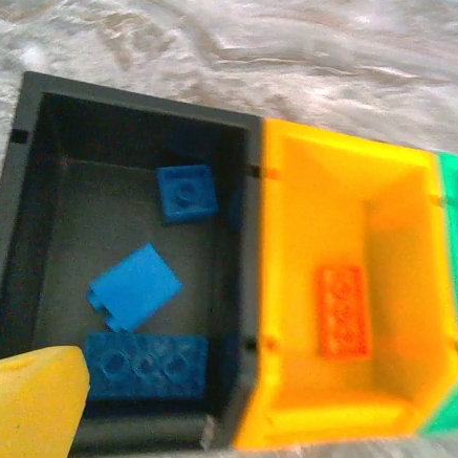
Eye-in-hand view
Seen from the wrist camera, if a straight sideways move brings the gripper against the blue block at [131, 367], which side of the blue block at [131, 367], right or left, stays untouched?
Options: left | right
Answer:
left
If this photo were flipped horizontally, which side would the yellow bin at [350, 200] be on, right or left?
Options: right | left
Answer:
left
